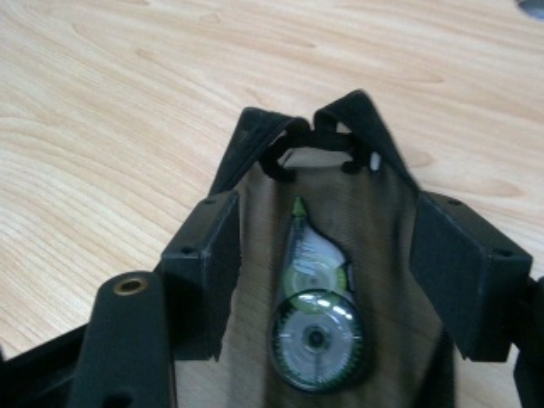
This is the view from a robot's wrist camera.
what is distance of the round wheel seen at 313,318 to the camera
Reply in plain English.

Close to 6.6 in.

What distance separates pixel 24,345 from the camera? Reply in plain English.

The depth is 8.5 in.

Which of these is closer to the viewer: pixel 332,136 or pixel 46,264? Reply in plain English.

Pixel 332,136 is closest.

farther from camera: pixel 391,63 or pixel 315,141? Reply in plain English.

Farther: pixel 391,63

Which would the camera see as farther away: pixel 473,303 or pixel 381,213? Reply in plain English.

Pixel 381,213 is more distant.

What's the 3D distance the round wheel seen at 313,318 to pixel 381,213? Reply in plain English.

Somewhere around 3.0 in.

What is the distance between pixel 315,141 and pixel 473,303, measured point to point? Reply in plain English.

Just about 5.4 in.

